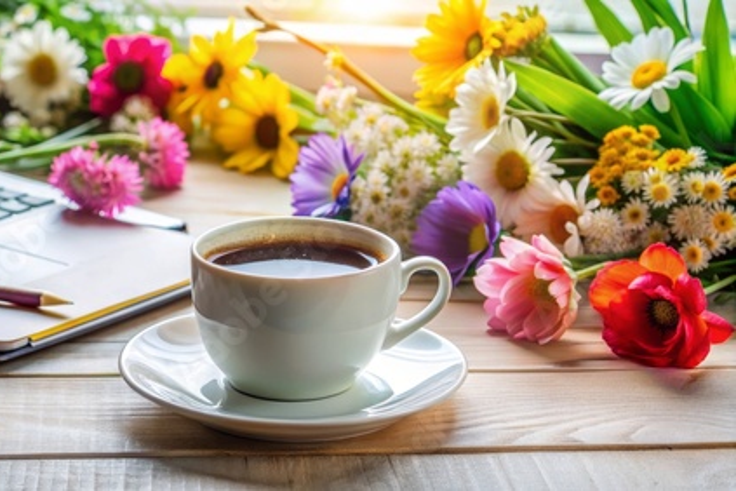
Tell me how wide the white chrysanthemum at (514, 171) is. (Unit: millimeters) Answer in JSON.
Answer:
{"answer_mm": 57}
How far are the white saucer at (291, 422) and the white coffee cup at (303, 303) from each other in millimeters? Answer in JSON.
Answer:
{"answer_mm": 50}
how big is the white coffee cup at (303, 303) lengthwise
(Unit: millimeters) Answer in JSON.
Answer:
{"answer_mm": 109}
